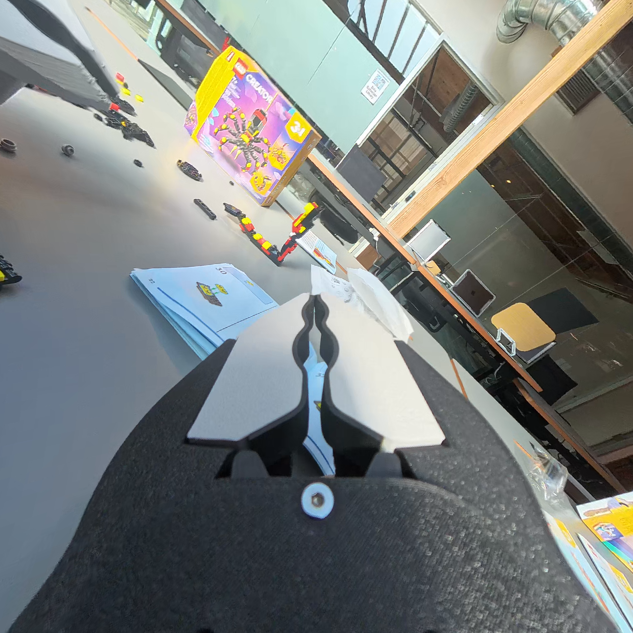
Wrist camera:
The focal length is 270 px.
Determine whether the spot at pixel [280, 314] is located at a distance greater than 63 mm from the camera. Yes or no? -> Yes.
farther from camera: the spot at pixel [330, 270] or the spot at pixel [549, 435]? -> The spot at pixel [549, 435] is deeper.
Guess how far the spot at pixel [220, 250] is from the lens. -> Depth: 276 mm.
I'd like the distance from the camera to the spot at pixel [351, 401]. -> I'd say 73 mm.
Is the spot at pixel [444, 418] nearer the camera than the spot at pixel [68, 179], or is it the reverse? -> The spot at pixel [444, 418], it seems.
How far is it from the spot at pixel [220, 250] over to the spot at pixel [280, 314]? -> Straight line: 200 mm.
